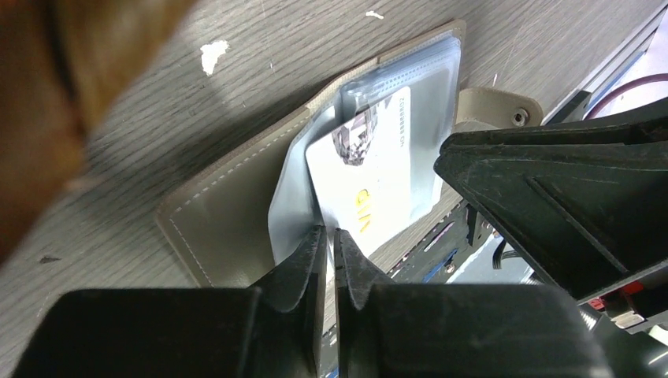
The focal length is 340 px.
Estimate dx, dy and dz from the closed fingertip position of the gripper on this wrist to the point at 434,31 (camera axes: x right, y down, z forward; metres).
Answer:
(0.048, -0.090, 0.003)

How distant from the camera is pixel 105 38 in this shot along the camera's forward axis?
0.079 metres

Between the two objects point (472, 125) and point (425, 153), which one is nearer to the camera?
point (425, 153)

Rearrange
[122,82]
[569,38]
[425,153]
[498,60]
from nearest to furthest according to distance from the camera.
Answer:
[122,82] < [425,153] < [498,60] < [569,38]

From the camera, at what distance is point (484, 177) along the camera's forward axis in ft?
0.470

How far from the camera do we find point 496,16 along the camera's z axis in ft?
0.598

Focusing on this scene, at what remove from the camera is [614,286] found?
0.126 m

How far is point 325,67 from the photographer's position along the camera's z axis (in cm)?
12.4

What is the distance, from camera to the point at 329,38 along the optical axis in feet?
0.392

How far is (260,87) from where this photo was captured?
0.111 meters

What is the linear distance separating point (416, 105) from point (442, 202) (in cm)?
12.1

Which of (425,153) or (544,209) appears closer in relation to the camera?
(544,209)

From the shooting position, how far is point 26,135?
0.077 meters

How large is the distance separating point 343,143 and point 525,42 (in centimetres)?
16.6

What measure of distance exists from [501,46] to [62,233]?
227 mm

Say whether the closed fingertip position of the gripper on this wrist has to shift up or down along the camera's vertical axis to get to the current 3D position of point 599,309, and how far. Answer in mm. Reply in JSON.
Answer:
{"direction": "down", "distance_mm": 31}

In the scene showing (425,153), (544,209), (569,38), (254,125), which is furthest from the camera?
(569,38)

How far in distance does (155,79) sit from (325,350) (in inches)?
3.47

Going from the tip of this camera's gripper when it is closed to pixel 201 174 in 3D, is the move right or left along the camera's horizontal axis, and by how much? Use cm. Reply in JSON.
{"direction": "left", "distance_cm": 4.1}

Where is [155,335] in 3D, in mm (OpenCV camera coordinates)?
(-16, 13, 31)

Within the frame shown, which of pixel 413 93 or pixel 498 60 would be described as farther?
pixel 498 60

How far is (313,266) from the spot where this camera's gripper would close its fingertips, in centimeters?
5.3

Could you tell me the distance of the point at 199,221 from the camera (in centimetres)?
11.5

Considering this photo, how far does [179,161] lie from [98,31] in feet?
0.130

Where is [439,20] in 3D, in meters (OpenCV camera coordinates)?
(0.048, -0.077, 0.153)

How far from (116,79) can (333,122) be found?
2.86 inches

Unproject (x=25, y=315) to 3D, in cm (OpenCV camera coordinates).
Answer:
(-8.8, 3.5, 9.6)
